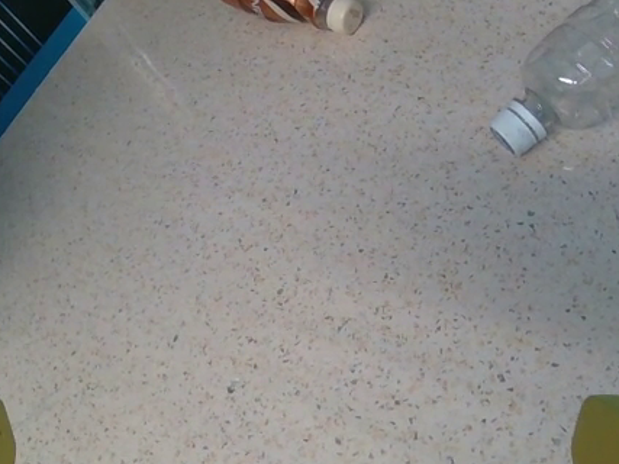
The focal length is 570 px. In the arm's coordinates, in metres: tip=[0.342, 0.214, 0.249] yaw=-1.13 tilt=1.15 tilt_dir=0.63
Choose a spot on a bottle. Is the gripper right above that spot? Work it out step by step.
Bottle: at (596, 63)
Spot straight below the gripper: below the picture
Error right in the picture ≈ 0.124 m
Error up in the picture ≈ 0.241 m
Picture right, in the arm's axes = (cos(yaw), sin(yaw)) = (cos(-1.13), sin(-1.13)) = (0.427, -0.904)
Picture up, in the arm's axes = (-sin(yaw), cos(yaw)) = (0.904, 0.427)
Move = error right * picture right + error up * picture up = 0.124 * (0.427, -0.904) + 0.241 * (0.904, 0.427) = (0.271, -0.009) m
Target = tip + move = (0.342, 0.214) + (0.271, -0.009) = (0.613, 0.205) m
Length of the move = sqrt(0.271^2 + (-0.009)^2) = 0.271 m
Lined up (within 0.02 m)? 0.271 >= 0.02, so no
